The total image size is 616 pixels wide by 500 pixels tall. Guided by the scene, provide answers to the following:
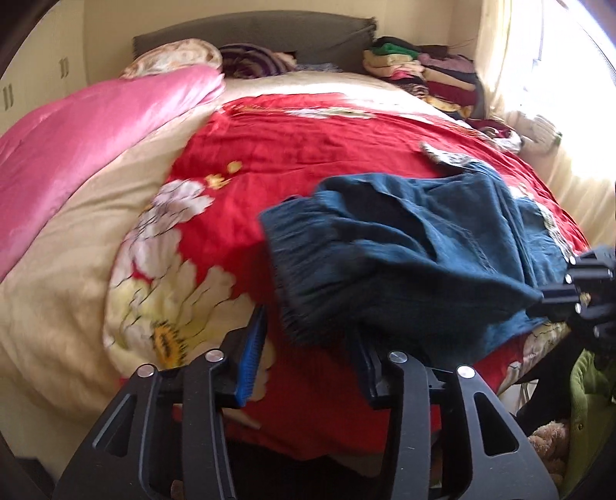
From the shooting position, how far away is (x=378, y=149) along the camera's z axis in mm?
317

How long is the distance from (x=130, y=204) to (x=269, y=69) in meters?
1.400

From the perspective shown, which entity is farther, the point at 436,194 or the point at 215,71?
the point at 215,71

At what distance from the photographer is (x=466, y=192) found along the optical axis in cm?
17.7

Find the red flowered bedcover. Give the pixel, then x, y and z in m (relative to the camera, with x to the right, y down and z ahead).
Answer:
[292,153], at (-0.020, -0.130, 0.287)

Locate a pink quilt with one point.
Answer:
(89, 130)

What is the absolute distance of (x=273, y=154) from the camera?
0.284 metres

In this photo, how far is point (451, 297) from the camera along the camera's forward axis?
0.089 m

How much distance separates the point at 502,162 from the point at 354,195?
552mm

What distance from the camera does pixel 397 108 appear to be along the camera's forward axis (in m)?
0.578

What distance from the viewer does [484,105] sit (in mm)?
1183

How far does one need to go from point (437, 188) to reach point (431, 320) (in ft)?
0.495

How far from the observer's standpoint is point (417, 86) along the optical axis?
1.239 meters

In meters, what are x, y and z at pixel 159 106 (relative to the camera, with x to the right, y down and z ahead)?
(-0.385, -0.385, 0.435)

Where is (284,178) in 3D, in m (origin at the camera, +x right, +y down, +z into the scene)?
(-0.025, -0.082, 0.245)

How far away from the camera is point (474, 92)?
1.188 m

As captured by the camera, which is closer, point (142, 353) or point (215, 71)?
point (142, 353)

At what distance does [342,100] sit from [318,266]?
616 mm

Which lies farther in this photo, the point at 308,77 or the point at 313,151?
the point at 308,77
